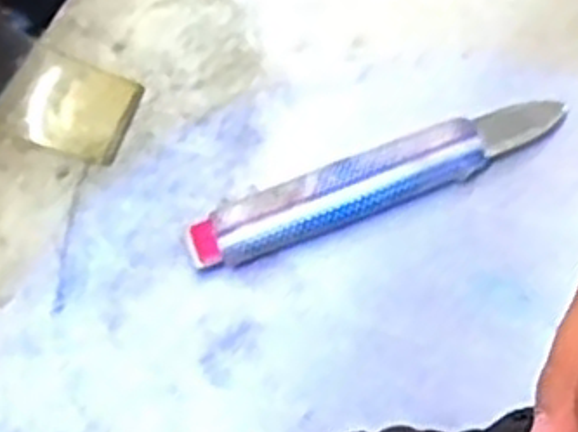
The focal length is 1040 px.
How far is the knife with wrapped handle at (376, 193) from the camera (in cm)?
43.6
